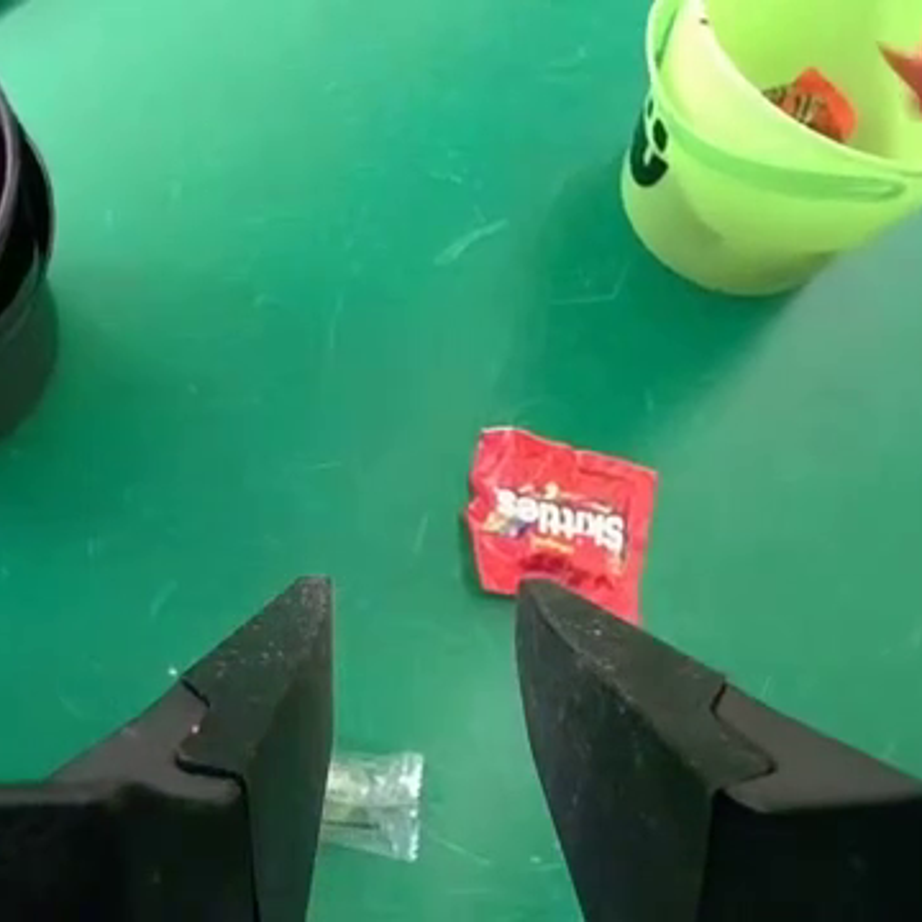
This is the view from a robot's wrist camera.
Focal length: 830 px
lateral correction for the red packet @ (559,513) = Right.
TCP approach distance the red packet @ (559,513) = 0.221 metres.
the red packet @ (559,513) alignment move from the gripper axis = Right 0.074 metres, then down 0.079 metres.
